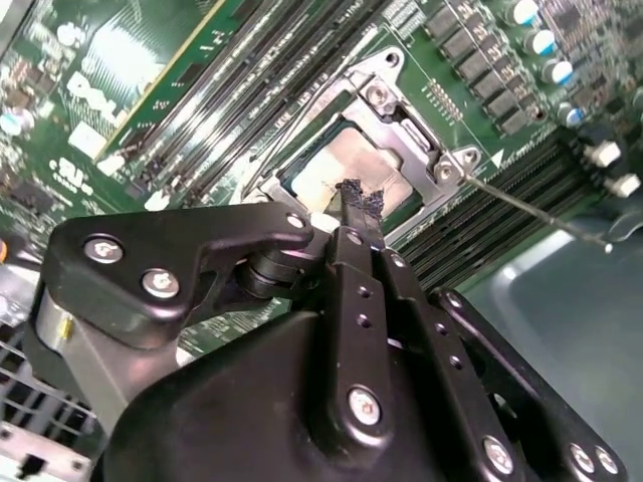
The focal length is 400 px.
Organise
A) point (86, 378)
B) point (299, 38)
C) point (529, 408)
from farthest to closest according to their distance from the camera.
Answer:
point (299, 38), point (529, 408), point (86, 378)

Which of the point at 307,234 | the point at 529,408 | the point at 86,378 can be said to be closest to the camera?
the point at 86,378

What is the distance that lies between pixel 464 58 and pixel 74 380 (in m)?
0.162

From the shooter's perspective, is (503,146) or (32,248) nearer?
(503,146)

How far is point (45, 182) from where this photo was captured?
182 mm

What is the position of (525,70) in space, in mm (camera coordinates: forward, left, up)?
(160, -83, 68)

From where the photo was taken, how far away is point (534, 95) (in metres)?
0.165

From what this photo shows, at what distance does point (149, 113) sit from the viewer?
5.76 inches

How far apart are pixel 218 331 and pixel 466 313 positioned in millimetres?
157

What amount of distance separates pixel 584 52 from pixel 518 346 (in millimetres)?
125

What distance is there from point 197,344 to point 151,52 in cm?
15.9

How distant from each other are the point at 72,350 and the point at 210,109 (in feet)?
0.387

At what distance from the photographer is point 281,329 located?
8.0 cm

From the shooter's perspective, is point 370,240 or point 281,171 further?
point 281,171

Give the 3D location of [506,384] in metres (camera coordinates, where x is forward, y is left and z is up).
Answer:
(0.098, -0.046, -0.036)

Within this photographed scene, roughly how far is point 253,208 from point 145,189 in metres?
0.081

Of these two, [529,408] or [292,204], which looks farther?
[292,204]

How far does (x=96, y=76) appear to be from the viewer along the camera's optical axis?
0.159m

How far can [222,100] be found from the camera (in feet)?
0.528

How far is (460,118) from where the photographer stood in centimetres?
16.9

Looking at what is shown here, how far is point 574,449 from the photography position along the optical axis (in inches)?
3.12

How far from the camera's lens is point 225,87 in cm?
15.8

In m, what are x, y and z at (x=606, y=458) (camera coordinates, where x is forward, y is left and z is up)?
(0.082, -0.059, -0.045)
